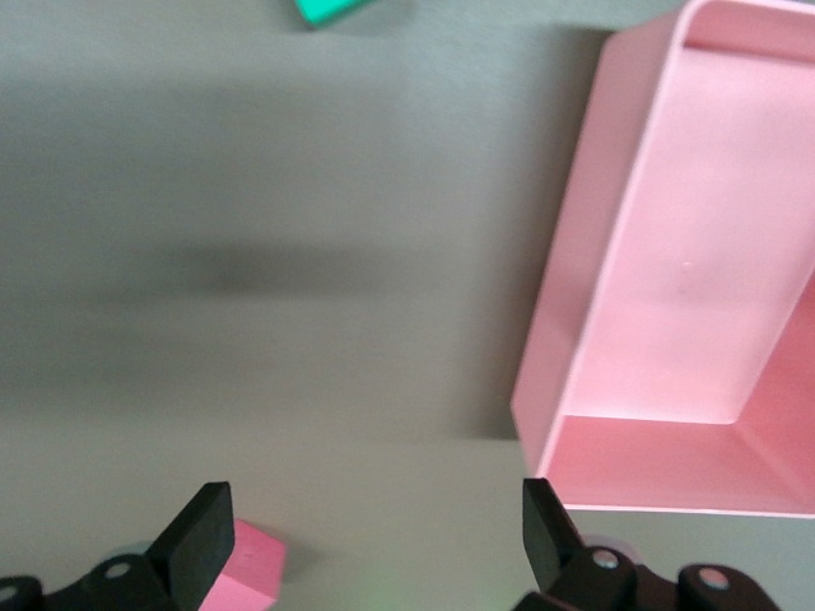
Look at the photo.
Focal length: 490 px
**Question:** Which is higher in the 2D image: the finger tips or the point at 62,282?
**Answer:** the point at 62,282

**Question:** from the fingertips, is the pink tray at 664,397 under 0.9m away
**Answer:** yes

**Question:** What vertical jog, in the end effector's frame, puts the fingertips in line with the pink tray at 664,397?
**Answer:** down: 0.053m

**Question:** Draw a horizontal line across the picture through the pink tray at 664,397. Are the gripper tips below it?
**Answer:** yes

